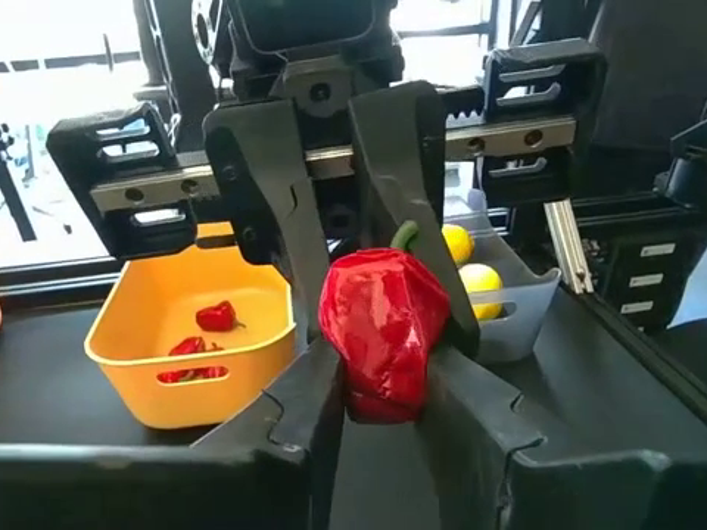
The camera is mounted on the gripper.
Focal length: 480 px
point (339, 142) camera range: 16.7 cm
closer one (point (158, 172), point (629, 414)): point (158, 172)
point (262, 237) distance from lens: 16.5 cm
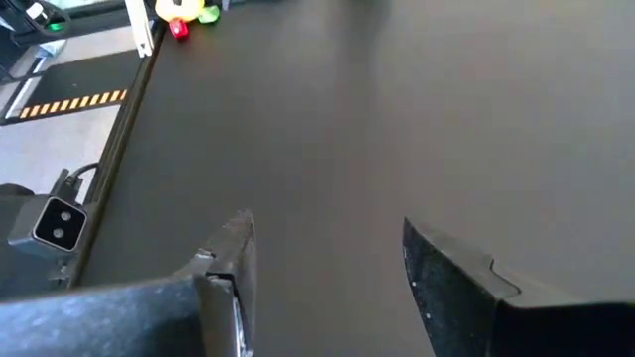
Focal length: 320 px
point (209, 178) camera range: 35.1 cm
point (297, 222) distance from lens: 30.4 cm
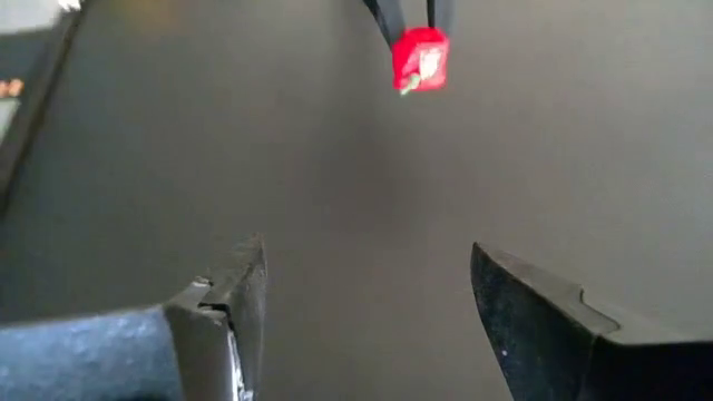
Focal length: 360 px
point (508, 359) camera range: 8.4 cm
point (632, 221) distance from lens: 24.2 cm
